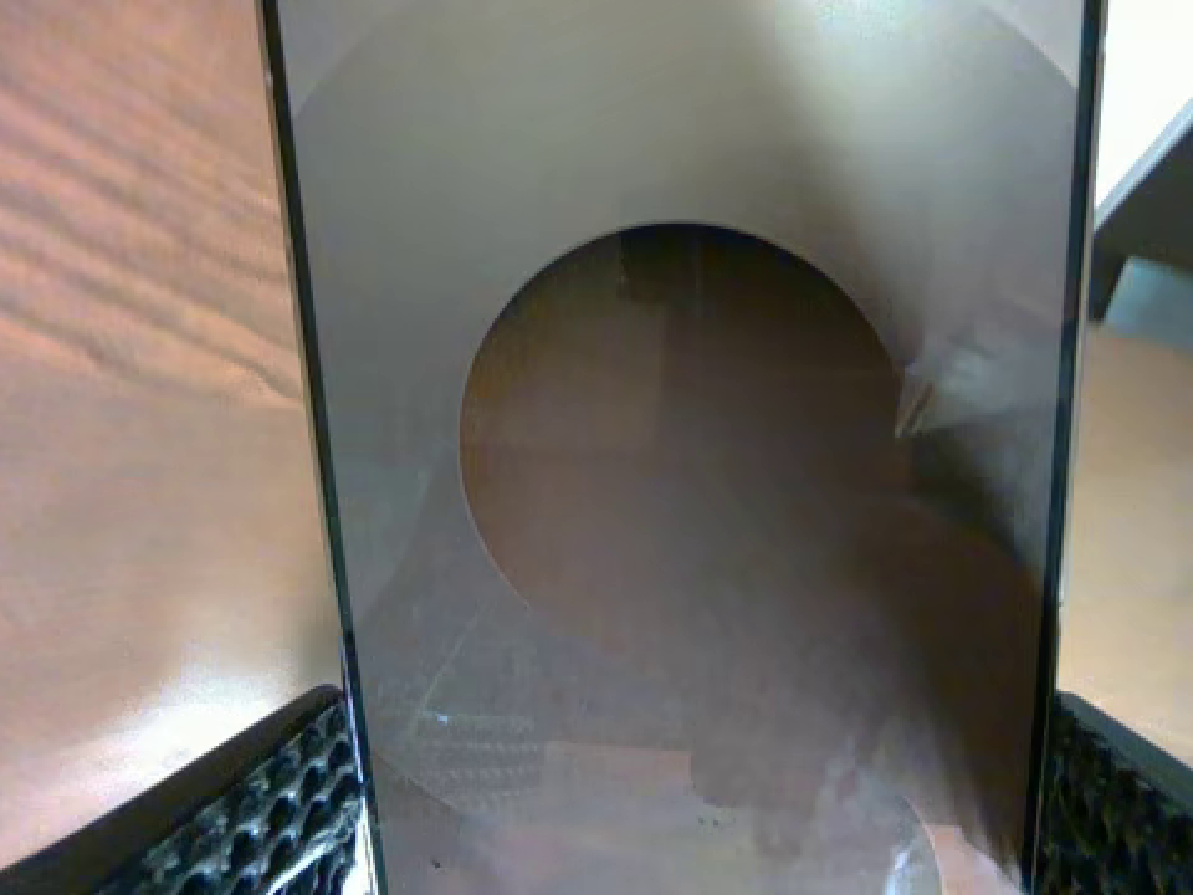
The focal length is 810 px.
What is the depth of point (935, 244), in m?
0.083
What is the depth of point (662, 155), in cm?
8.1
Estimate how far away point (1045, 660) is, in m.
0.090
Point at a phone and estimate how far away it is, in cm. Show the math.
Pixel: (687, 227)
Edge pixels: (316, 446), (1069, 446)
Size in the image = 1069 − 316 = 753 px
Real size ≈ 8.0 cm
Distance from the camera = focal length × real size ÷ size in the image = 810 × 8.0 ÷ 753 = 8.6 cm
